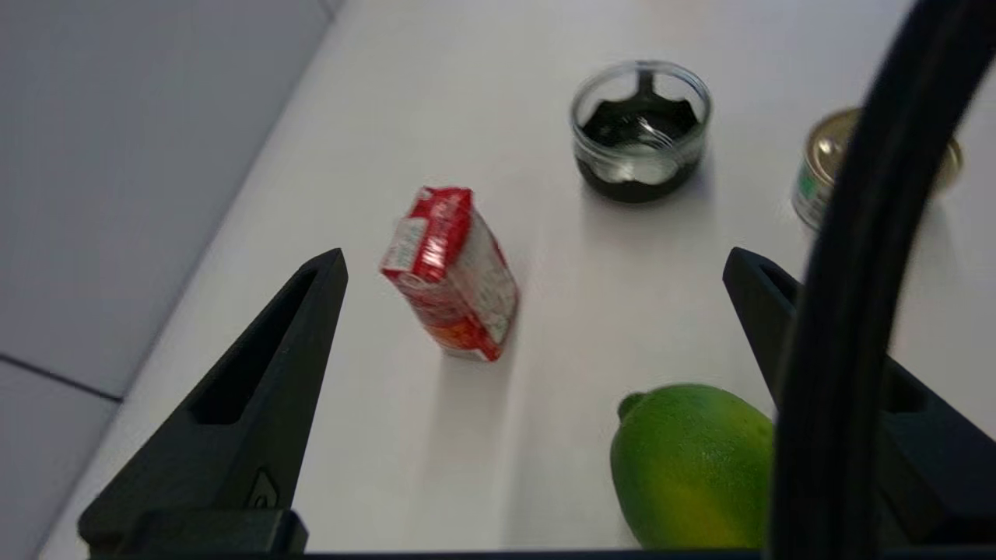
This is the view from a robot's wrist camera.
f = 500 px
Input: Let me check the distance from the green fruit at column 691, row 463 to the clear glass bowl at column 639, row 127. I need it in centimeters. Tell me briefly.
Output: Around 20.8 cm.
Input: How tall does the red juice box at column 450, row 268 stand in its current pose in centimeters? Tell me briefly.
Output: It stands 8.9 cm high.
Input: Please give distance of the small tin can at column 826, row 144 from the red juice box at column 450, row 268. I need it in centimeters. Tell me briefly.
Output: I get 20.3 cm.
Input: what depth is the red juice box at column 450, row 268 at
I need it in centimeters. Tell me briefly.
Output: It's 21.3 cm away.
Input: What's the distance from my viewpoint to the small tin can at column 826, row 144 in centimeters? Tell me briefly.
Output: 25.5 cm or so.
